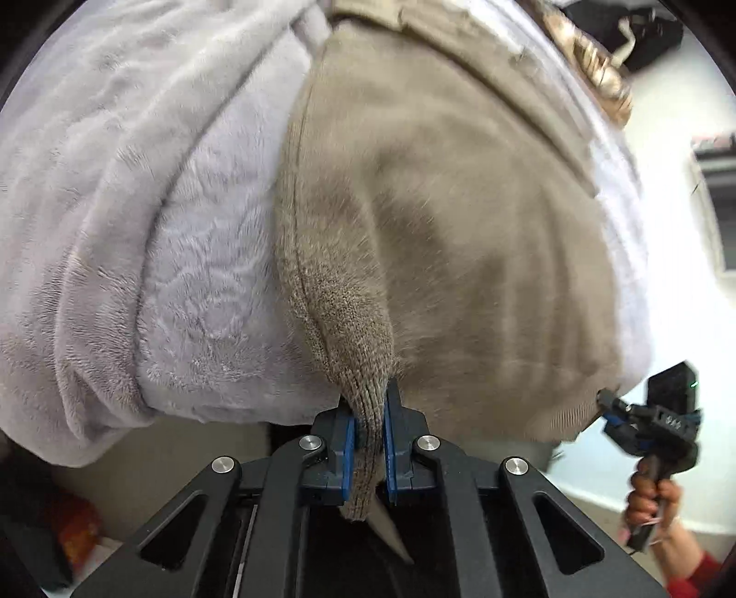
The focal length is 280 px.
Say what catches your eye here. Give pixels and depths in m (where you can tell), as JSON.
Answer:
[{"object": "pale lilac fleece blanket", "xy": [152, 221], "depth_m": 0.111}, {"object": "taupe knit garment", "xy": [460, 239]}, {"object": "white wall", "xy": [680, 221]}]

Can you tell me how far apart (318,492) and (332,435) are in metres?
0.02

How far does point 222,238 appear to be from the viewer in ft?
0.41

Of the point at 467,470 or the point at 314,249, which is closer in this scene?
the point at 467,470

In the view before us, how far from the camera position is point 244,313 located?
12.9 centimetres

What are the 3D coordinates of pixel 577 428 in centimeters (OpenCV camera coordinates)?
(23.6, 13.1, 24.0)

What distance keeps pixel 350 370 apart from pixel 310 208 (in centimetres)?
7.1

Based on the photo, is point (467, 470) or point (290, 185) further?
point (290, 185)

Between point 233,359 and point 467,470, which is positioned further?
point 233,359

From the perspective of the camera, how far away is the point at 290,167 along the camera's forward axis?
11.6 cm

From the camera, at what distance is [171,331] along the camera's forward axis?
0.383 feet

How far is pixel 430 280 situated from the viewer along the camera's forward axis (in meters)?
0.17

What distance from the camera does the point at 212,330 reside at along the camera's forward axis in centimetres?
12.5

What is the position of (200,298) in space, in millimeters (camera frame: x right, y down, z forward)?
(-83, -7, 121)

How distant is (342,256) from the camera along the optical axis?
117 millimetres

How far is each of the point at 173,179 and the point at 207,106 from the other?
0.05 m

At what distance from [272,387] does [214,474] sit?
0.08m

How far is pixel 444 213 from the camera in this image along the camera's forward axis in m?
0.17
